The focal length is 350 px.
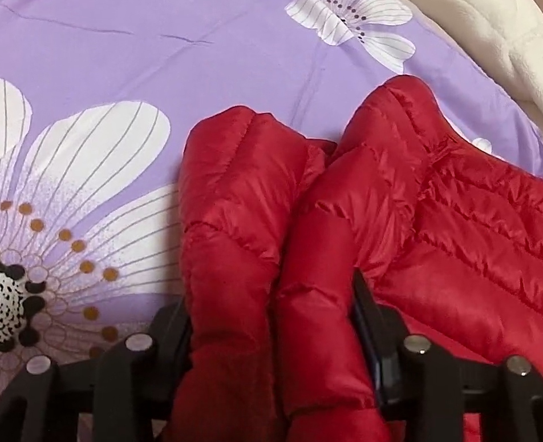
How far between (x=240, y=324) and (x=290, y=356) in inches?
0.57

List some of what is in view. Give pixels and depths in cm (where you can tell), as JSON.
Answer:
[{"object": "white plush goose", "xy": [481, 3], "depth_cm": 39.9}, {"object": "purple flowered bedcover", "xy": [81, 32], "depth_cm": 17.7}, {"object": "red quilted puffer jacket", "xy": [481, 243]}]

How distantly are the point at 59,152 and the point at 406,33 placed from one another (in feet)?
1.50

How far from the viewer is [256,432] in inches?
2.70

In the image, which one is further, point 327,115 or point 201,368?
point 327,115

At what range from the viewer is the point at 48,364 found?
68 millimetres

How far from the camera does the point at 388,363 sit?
0.07m

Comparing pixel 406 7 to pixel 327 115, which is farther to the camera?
pixel 406 7

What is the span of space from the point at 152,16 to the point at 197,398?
0.25 m

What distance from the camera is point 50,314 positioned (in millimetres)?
106

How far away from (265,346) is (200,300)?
0.070 feet

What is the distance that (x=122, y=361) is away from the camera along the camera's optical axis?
0.07 meters

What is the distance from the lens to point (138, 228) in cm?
14.2

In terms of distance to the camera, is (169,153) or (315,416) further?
(169,153)

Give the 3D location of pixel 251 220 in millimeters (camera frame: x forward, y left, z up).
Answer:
(109, 6, 0)

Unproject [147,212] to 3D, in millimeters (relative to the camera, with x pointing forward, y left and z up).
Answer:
(148, 54, 3)

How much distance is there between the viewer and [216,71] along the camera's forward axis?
22.5 centimetres

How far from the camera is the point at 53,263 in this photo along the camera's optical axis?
0.381 feet
